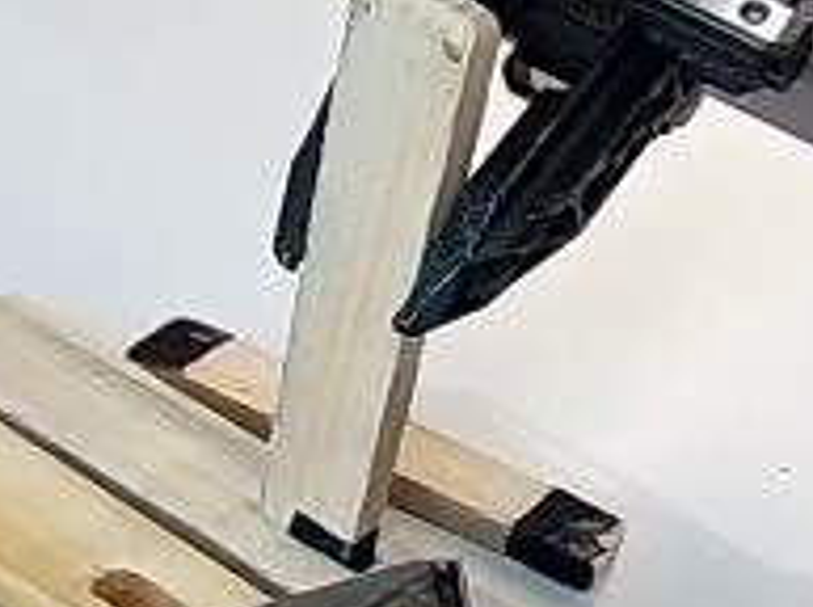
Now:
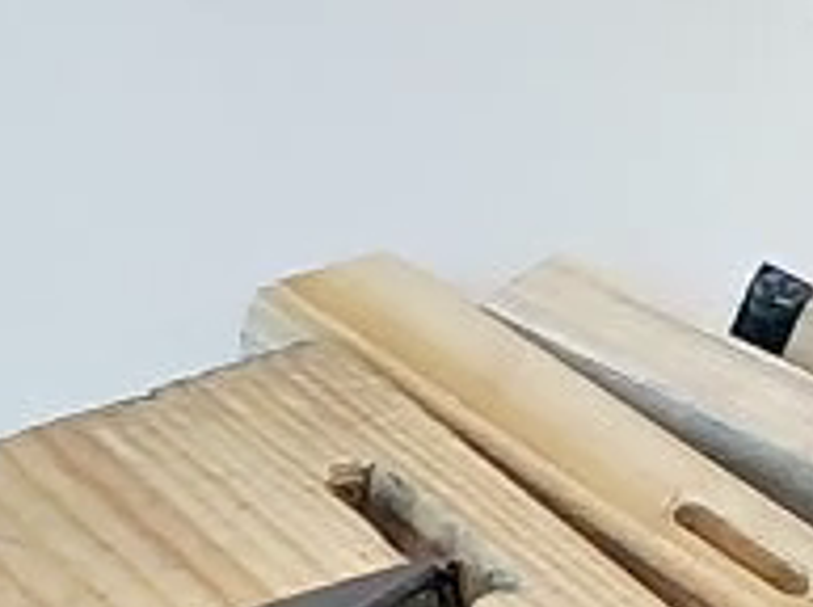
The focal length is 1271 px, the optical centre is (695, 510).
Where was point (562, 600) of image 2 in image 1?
out of view
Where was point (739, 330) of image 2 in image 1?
[158, 378]
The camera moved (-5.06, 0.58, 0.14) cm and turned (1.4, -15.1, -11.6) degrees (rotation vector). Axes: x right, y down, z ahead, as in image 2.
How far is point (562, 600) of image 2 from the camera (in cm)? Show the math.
Match in image 1: out of view, so can't triangulate
Depth by eye ≈ 21.8 cm
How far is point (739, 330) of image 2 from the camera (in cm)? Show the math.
Match in image 1: (158, 378)
Lens distortion: small
Without the rotation = (158, 378) rotated by (-1.4, 15.1, 11.6) degrees = (551, 352)
Disparity in x = 551 − 739 = -188 px
Pixels from centre = 551 − 695 = -144 px
Depth = (focal length × move right − pixels from centre × move ahead) ÷ disparity = (1271 × (-5.06) − (-144) × 0.14) ÷ (-188) = (-6431.26 − (-20.16)) ÷ (-188) = -6411.1 ÷ (-188) = 34.1 cm
